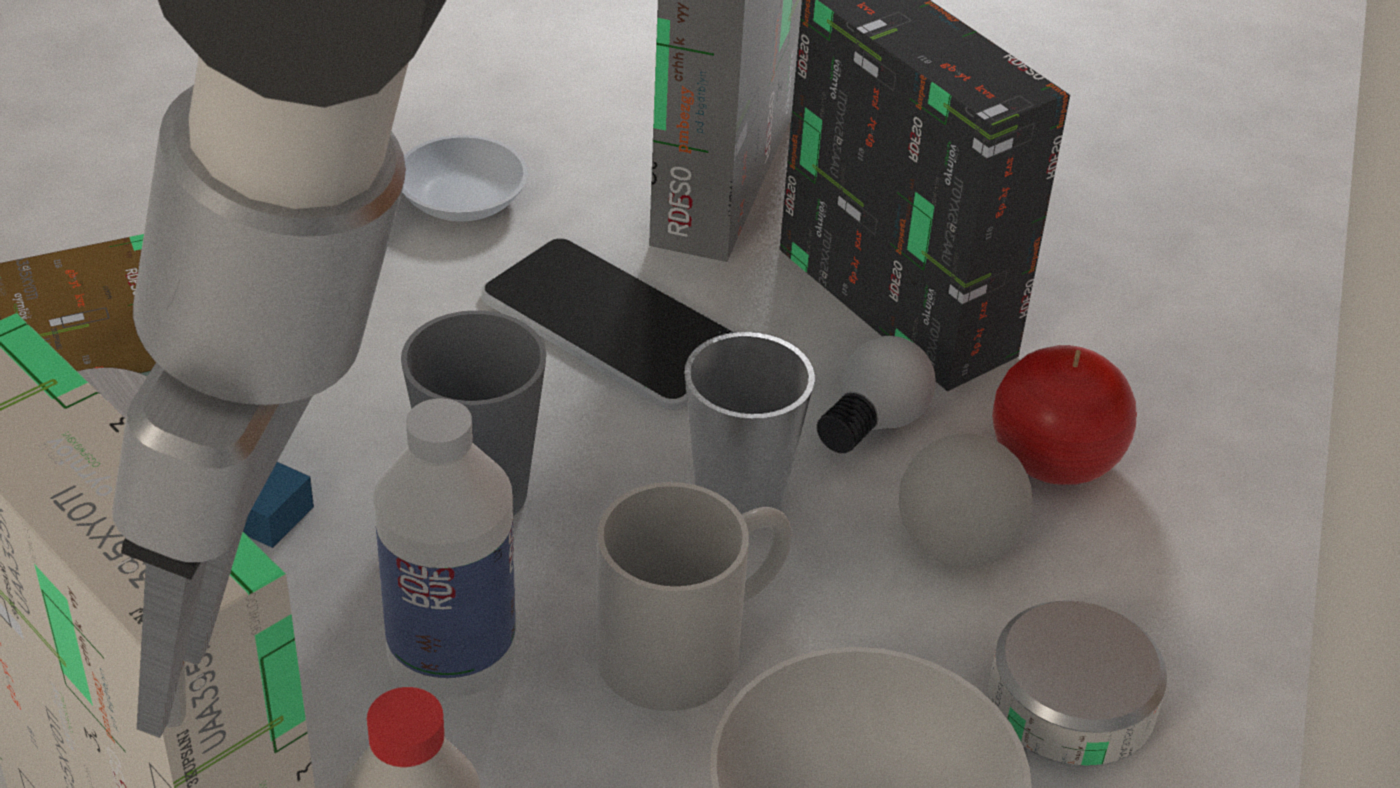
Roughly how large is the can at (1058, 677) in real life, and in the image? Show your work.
Physical size ≈ 8.3 cm
Edges: (994, 658), (1159, 709)
Size in pixels = √((1159 - 994)² + (709 - 658)²) = 173 px
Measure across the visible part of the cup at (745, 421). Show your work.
Physical size ≈ 6.1 cm
Edges: (688, 407), (799, 436)
Size in pixels = √((799 - 688)² + (436 - 407)²) = 115 px
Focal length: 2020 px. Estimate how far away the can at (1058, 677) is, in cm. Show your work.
Depth = focal length · physical size / size in pixels = 2020 · 8.3 / 173 = 96.9 cm
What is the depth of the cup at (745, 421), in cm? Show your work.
Depth = focal length · physical size / size in pixels = 2020 · 6.1 / 115 = 107.1 cm
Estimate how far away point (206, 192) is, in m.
0.478
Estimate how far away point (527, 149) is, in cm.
136.5
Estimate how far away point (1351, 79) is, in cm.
147.7
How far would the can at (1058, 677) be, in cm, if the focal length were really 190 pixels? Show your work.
Depth = focal length · physical size / size in pixels = 190 · 8.3 / 173 = 9.1 cm
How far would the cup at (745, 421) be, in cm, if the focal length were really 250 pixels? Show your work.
Depth = focal length · physical size / size in pixels = 250 · 6.1 / 115 = 13.3 cm
